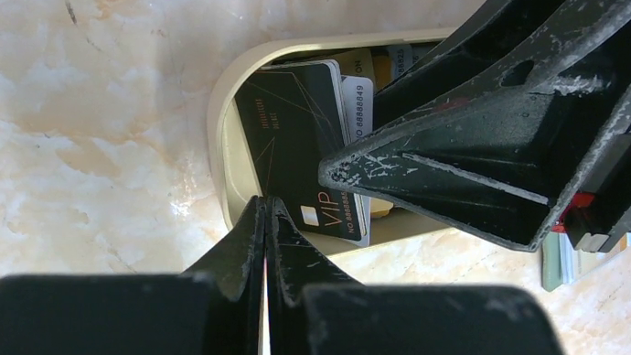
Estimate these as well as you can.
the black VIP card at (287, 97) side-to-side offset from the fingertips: right: 0.9 centimeters
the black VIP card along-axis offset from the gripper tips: 4.7 centimeters
